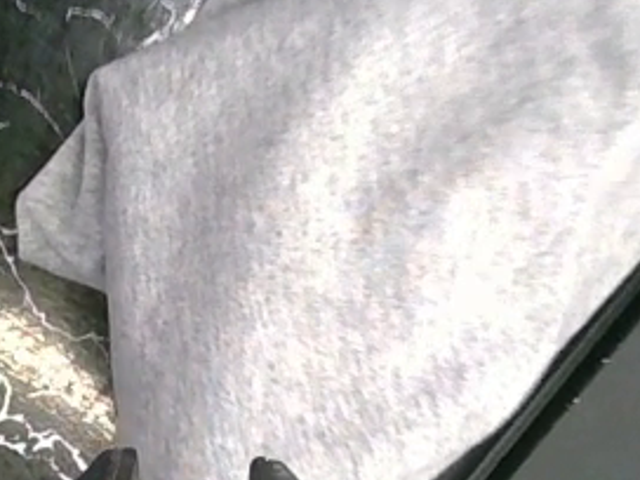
Query: Kindly provide the distance between the surface at 118,125 and the surface at 27,332. Round it.
Result: 8 cm
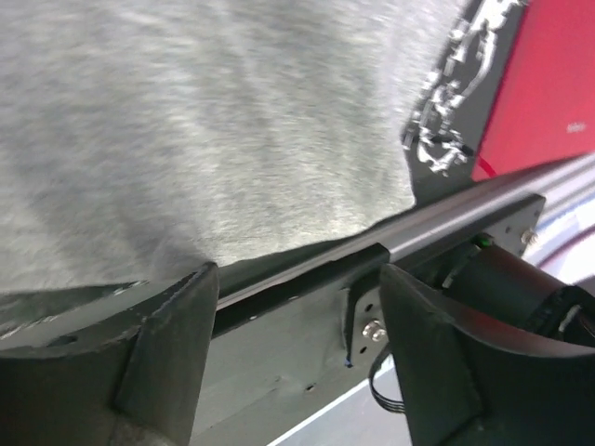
Query: Kindly provide the distance between the surface at 347,45 and the surface at 204,144. Round it.
Result: 6 cm
